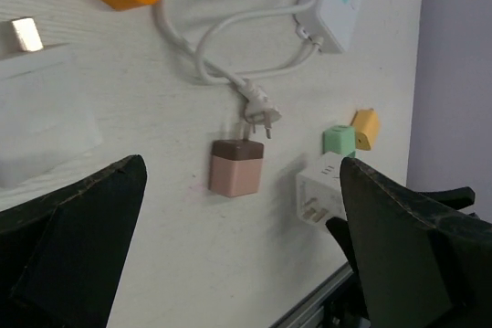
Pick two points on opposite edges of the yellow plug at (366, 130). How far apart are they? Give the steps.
True span ≈ 5.6 cm
Edge pixels: (366, 110), (366, 149)
Span in pixels = 149 − 110 = 39 px
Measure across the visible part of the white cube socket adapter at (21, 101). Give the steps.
True span ≈ 5.5 cm
Edge pixels: (2, 58), (51, 168)
Span in pixels = √((51 − 2)² + (168 − 58)²) = 120 px
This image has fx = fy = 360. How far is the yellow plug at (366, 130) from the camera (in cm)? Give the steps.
Distance = focal length × true span ÷ span in pixels = 360 × 5.6 ÷ 39 = 51.7 cm
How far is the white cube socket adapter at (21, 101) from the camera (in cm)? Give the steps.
Distance = focal length × true span ÷ span in pixels = 360 × 5.5 ÷ 120 = 16.5 cm
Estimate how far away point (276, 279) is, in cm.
40.7
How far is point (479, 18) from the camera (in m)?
0.680
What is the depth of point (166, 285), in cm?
28.3
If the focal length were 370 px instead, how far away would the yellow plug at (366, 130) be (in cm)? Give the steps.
Distance = focal length × true span ÷ span in pixels = 370 × 5.6 ÷ 39 = 53.1 cm
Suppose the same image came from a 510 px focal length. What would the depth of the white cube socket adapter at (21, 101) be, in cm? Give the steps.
Distance = focal length × true span ÷ span in pixels = 510 × 5.5 ÷ 120 = 23.4 cm
